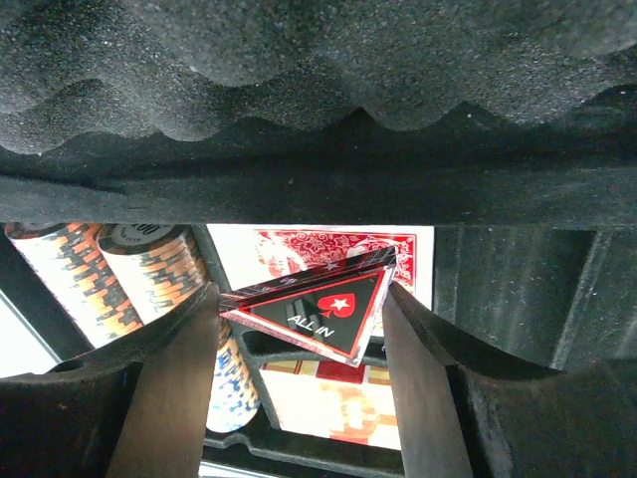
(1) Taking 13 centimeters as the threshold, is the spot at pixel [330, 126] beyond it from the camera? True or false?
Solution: False.
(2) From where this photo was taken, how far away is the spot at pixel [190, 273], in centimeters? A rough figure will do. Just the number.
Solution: 17
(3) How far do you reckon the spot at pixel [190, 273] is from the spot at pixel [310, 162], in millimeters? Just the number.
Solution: 97
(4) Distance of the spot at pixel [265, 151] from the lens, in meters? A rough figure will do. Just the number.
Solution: 0.10
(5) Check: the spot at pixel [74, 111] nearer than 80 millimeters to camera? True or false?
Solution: False.
